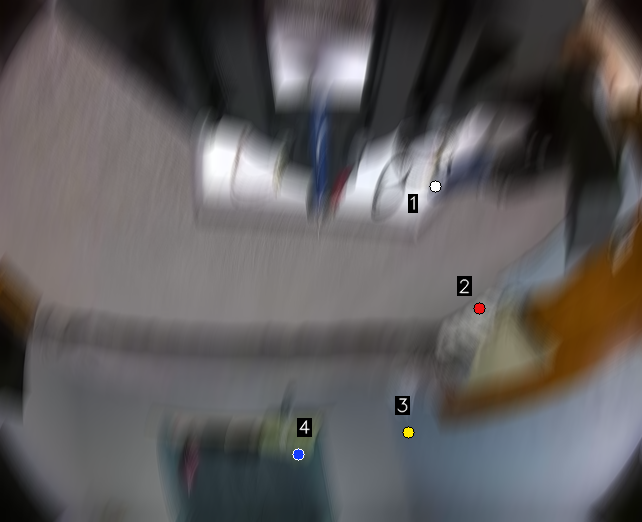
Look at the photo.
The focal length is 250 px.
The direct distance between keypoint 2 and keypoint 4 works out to 217.3 cm.
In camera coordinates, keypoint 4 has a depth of 184.7 cm.
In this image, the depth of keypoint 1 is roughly 19.4 cm.
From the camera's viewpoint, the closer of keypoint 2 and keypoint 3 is keypoint 2.
